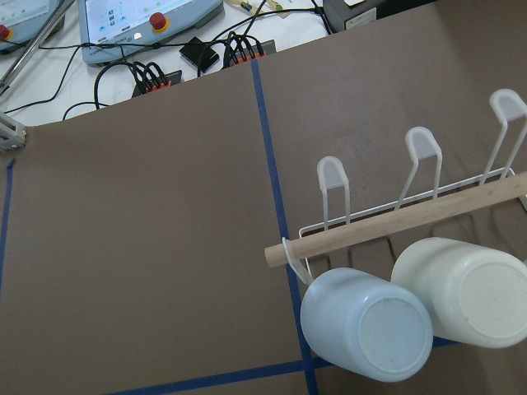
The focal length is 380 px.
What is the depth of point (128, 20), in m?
0.75
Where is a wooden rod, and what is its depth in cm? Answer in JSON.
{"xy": [495, 192], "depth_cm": 23.1}
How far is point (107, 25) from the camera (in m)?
0.76
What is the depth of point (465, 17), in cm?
47.5
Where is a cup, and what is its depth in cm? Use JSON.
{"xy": [363, 322], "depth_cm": 22.9}
